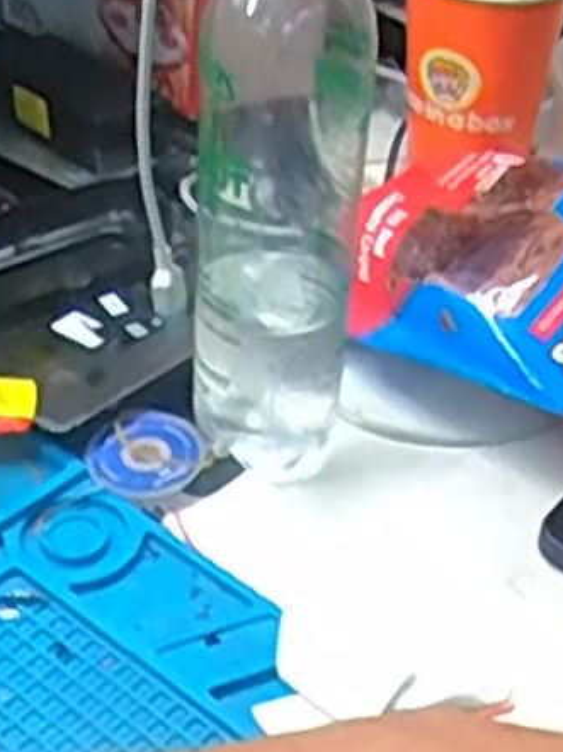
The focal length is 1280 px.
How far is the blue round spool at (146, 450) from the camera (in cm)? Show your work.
Opposite edges: (85, 456), (207, 456)
Physical span ~ 4.8 cm
Span in the image = 207 - 85 = 122 px
Distance from the camera = focal length * physical span / span in the image = 1280 * 4.8 / 122 = 50.4 cm
